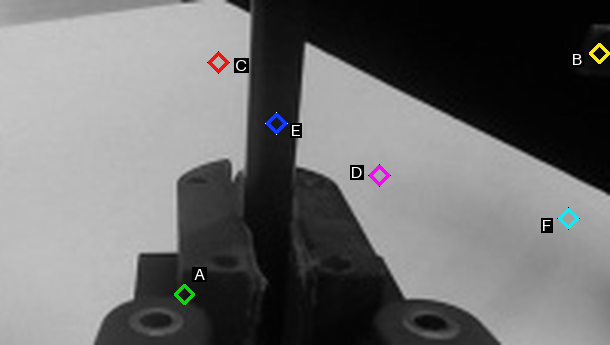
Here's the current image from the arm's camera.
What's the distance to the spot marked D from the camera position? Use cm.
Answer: About 43.8 centimeters
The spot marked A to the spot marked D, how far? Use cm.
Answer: About 36.4 centimeters
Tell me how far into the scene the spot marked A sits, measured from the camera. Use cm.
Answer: About 7.9 centimeters
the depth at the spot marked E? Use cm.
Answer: About 8.7 centimeters
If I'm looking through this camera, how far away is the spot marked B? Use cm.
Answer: About 36.5 centimeters
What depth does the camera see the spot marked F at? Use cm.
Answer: About 47.7 centimeters
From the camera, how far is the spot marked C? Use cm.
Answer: About 50.3 centimeters
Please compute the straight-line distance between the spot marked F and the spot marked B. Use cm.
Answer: About 14.6 centimeters
